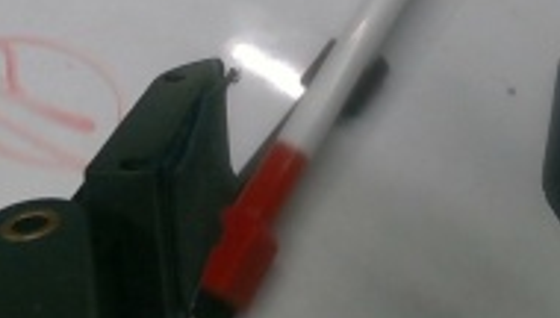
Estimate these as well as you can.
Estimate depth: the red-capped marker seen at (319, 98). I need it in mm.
Approx. 163 mm.
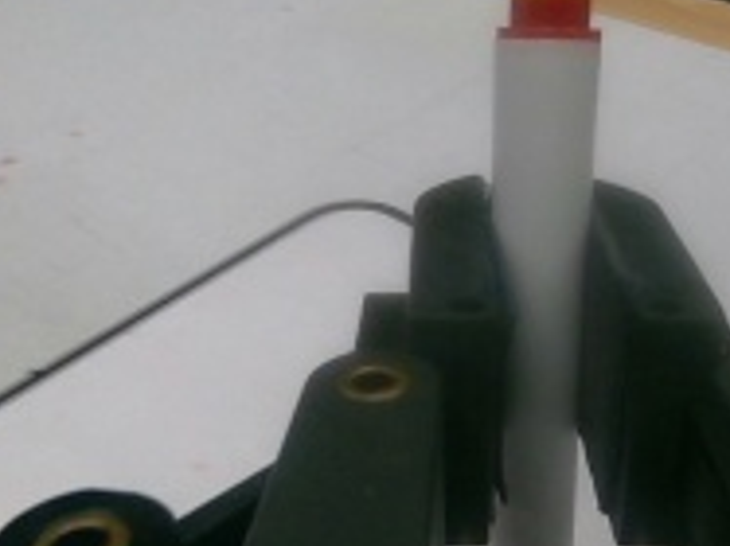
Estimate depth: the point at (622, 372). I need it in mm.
Approx. 77 mm.
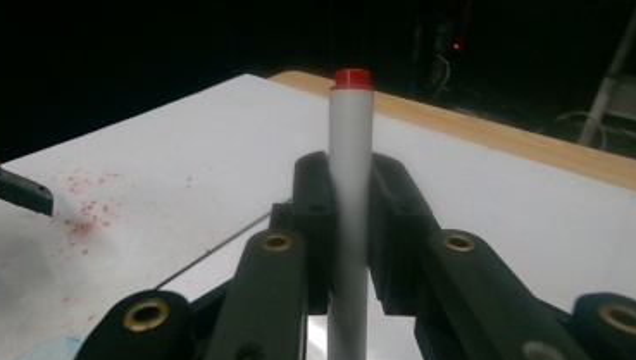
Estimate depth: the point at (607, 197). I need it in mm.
Approx. 314 mm.
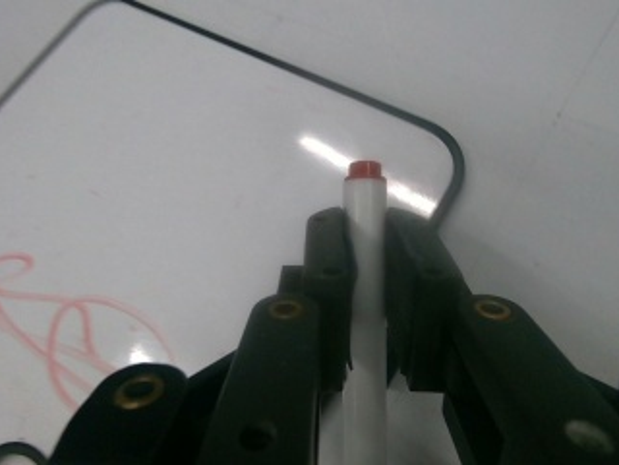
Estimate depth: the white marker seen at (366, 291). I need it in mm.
Approx. 97 mm.
